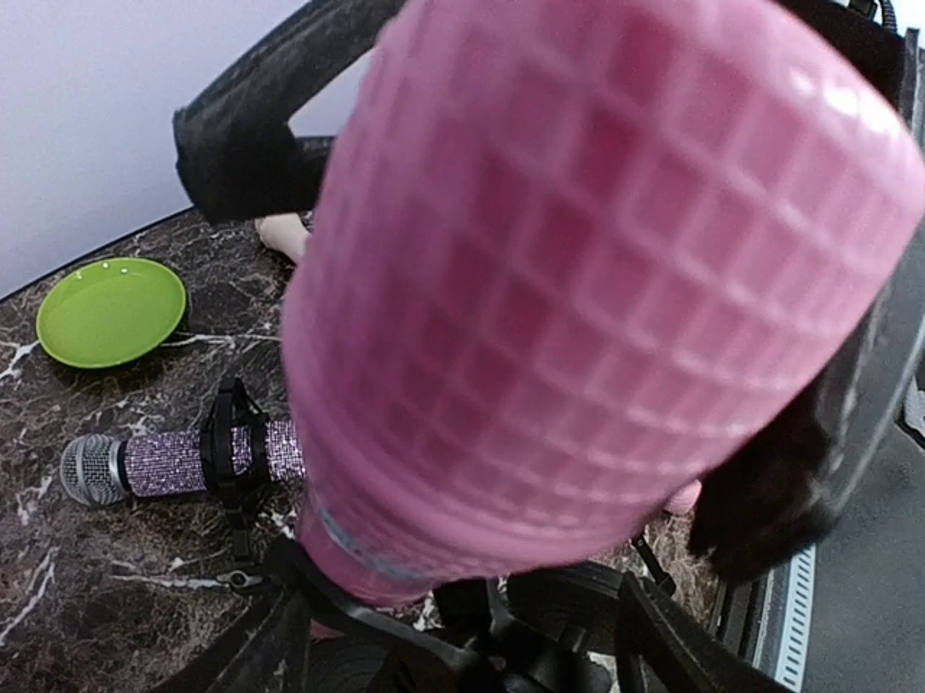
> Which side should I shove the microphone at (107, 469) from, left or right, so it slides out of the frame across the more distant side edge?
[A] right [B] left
B
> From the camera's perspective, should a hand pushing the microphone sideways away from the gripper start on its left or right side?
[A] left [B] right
B
